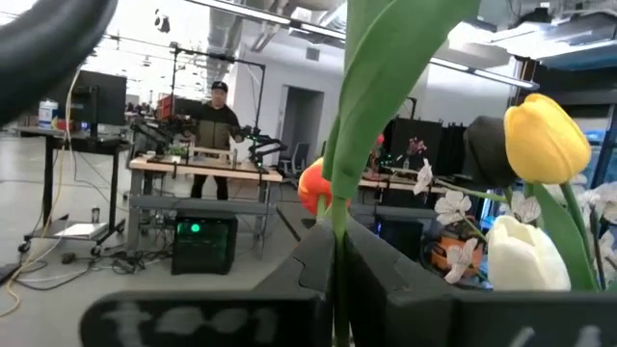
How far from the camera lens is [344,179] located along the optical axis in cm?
8.7

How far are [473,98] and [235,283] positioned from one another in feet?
13.631

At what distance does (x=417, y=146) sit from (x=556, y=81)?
252.2cm

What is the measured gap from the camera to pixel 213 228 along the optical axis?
2.574 metres

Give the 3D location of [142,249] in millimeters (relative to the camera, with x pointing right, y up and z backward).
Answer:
(-1472, -636, -2715)

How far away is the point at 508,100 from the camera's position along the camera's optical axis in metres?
4.704

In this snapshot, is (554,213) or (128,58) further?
(128,58)

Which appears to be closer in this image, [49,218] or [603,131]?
[49,218]

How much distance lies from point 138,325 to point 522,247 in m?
0.162

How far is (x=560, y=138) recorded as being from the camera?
0.149 meters

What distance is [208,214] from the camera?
8.511ft

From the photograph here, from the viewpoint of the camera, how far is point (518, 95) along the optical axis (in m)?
4.643

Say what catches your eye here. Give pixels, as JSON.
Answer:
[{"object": "person", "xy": [214, 125]}]

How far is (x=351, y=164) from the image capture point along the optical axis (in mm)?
86

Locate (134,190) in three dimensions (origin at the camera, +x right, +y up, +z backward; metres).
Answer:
(-1.481, -0.117, -2.613)

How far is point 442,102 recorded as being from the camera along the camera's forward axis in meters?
4.457

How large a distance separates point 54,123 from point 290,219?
2.771 metres

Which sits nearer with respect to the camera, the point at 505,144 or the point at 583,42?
the point at 505,144
